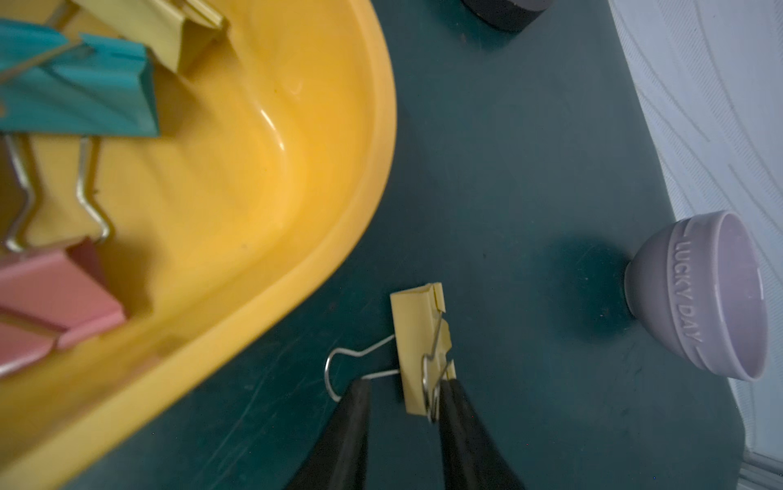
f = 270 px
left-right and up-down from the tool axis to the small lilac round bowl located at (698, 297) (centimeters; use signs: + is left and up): (-20.6, -2.9)
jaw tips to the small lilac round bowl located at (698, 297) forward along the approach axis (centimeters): 9.1
